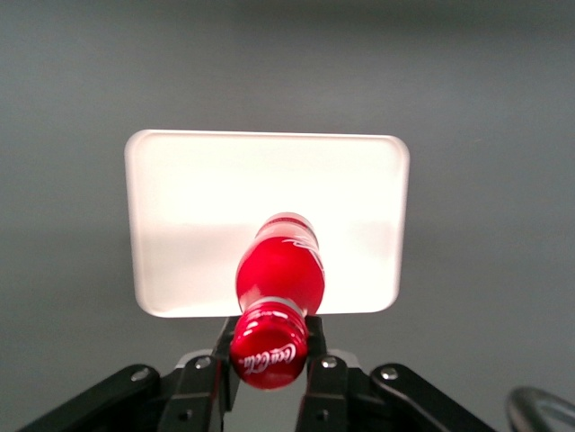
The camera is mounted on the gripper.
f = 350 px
What's the camera depth reading for the point at x=425, y=41?
Answer:
Estimated at 47 centimetres.
From this vantage point, how far off is the point at x=243, y=417?
Answer:
The depth is 56 centimetres.
Give me the direct distance from the point at x=535, y=42 to the point at x=75, y=283.
Answer:
It comes to 74 centimetres.
